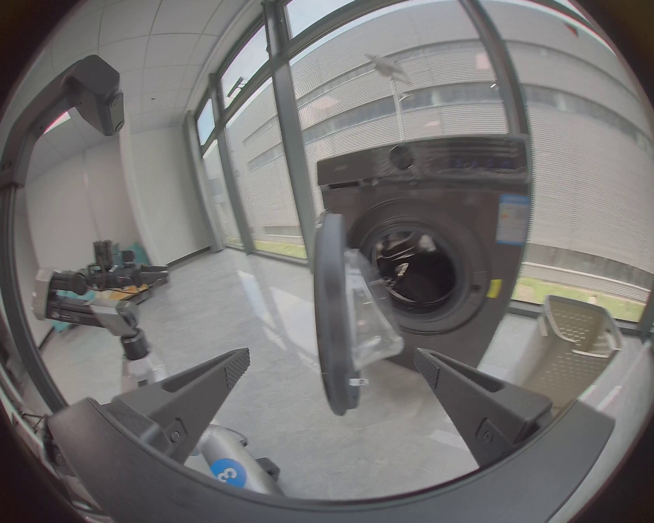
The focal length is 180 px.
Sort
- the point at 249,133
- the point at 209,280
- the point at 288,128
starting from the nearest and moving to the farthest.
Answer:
the point at 288,128
the point at 249,133
the point at 209,280

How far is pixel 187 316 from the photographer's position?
1276mm

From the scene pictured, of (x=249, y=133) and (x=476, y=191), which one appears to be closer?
(x=476, y=191)

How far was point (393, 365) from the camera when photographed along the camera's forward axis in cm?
68.8

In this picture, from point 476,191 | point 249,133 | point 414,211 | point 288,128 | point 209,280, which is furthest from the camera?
point 209,280

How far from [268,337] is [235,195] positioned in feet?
6.767

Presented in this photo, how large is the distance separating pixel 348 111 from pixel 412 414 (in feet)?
5.412

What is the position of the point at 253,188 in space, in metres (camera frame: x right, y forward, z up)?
(-0.913, 2.007, 0.890)

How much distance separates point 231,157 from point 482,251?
279.1 cm

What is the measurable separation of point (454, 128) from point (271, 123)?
1531 millimetres

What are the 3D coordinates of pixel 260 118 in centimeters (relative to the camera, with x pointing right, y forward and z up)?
(-69.9, 145.5, 146.7)

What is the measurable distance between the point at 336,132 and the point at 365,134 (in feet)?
0.767

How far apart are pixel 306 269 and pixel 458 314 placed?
149.0 cm

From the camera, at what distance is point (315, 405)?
580 millimetres

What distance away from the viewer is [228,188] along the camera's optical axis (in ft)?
7.145

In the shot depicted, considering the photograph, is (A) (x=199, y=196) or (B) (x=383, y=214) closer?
(B) (x=383, y=214)

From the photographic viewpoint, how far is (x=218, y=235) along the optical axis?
10.084ft

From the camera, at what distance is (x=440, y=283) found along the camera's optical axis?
1.779 ft

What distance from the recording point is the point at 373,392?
1.948ft

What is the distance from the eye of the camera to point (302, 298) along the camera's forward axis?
1.325m

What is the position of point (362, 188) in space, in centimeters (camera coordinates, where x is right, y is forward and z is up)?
(9.7, 47.5, 20.2)

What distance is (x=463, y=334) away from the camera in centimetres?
43.2

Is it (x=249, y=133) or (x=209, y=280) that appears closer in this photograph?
(x=249, y=133)
